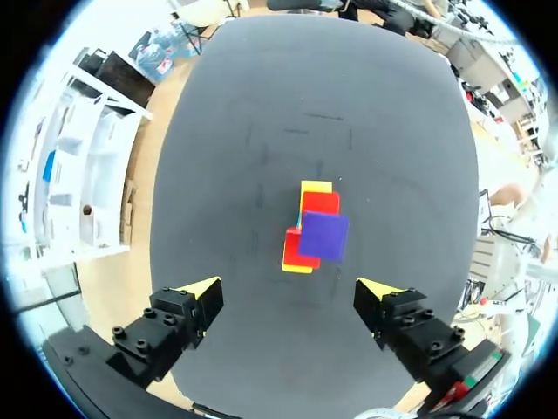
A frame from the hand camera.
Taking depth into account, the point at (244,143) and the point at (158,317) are 26.9 cm apart.
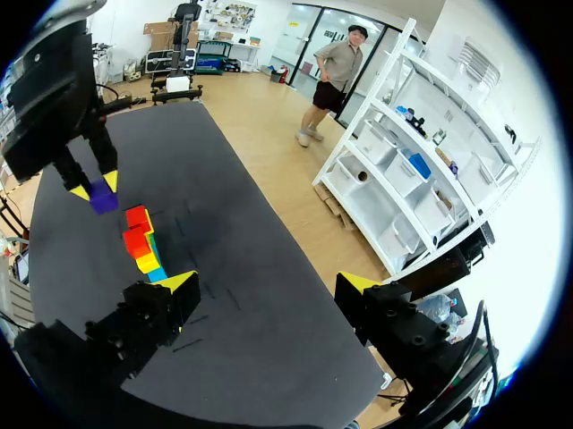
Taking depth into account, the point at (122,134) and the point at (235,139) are 141.7 cm apart.
